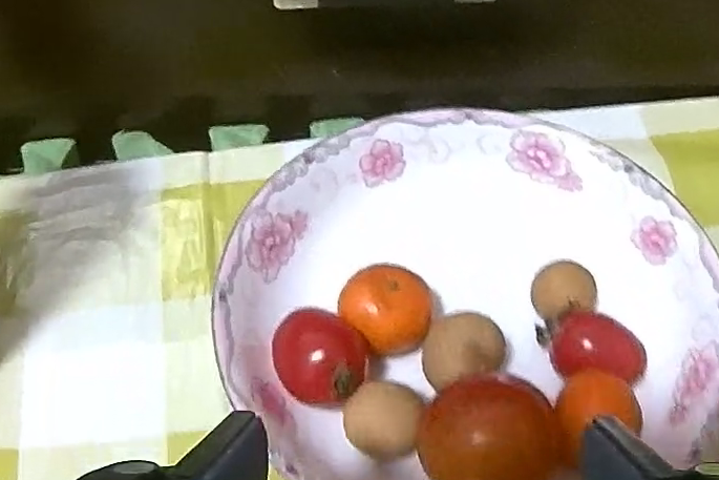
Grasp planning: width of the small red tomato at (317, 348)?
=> 0.032 metres.
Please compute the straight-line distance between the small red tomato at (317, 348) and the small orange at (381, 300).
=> 0.030 metres.
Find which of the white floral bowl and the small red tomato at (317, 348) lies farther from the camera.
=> The white floral bowl.
